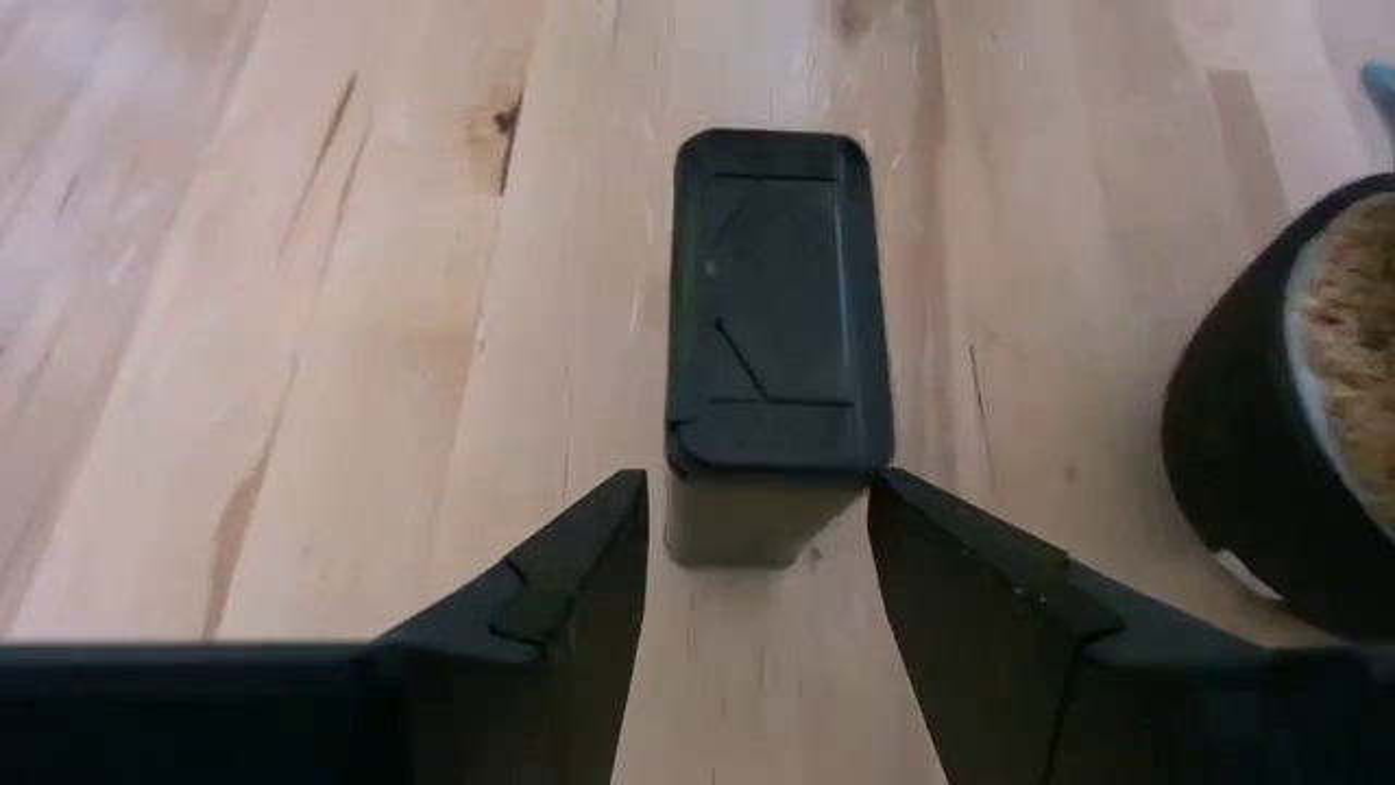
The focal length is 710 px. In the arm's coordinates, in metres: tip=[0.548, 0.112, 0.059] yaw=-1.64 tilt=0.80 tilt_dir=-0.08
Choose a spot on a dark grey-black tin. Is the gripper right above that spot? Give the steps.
Dark grey-black tin: at (777, 306)
Going straight down, the gripper lands at: (762, 508)
Gap right in the image ≈ 0.000 m
Gap up in the image ≈ 0.021 m
Image right, in the arm's axes = (cos(yaw), sin(yaw)) = (cos(-1.64), sin(-1.64)) = (-0.069, -0.998)
Image up, in the arm's axes = (-sin(yaw), cos(yaw)) = (0.998, -0.069)
Move = gap right * image right + gap up * image up = 0.000 * (-0.069, -0.998) + 0.021 * (0.998, -0.069) = (0.021, -0.001) m
Target = tip + move = (0.548, 0.112) + (0.021, -0.001) = (0.569, 0.111) m
Distance to move = sqrt(0.021^2 + (-0.001)^2) = 0.021 m
Lined up (within 0.02 m)? 0.021 >= 0.02, so no
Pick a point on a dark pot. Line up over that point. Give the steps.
Dark pot: at (1300, 417)
Going straight down, the gripper lands at: (762, 508)
Gap right in the image ≈ 0.093 m
Gap up in the image ≈ 0.017 m
Image right, in the arm's axes = (cos(yaw), sin(yaw)) = (cos(-1.64), sin(-1.64)) = (-0.069, -0.998)
Image up, in the arm's axes = (-sin(yaw), cos(yaw)) = (0.998, -0.069)
Move = gap right * image right + gap up * image up = 0.093 * (-0.069, -0.998) + 0.017 * (0.998, -0.069) = (0.011, -0.094) m
Target = tip + move = (0.548, 0.112) + (0.011, -0.094) = (0.559, 0.018) m
Distance to move = sqrt(0.011^2 + (-0.094)^2) = 0.095 m
Already lined up (within 0.02 m)? 0.095 >= 0.02, so no
